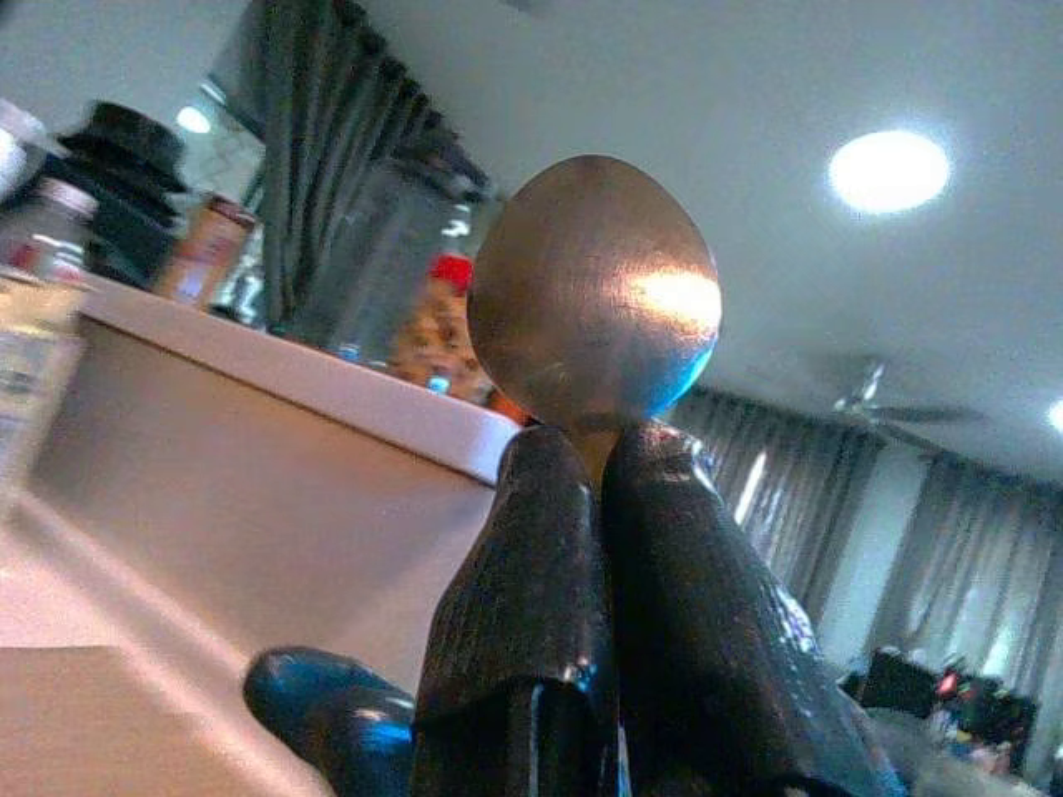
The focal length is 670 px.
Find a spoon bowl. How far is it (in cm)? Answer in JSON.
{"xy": [595, 291], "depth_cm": 10.4}
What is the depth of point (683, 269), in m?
0.107
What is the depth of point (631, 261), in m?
0.107
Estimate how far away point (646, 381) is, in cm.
10.1
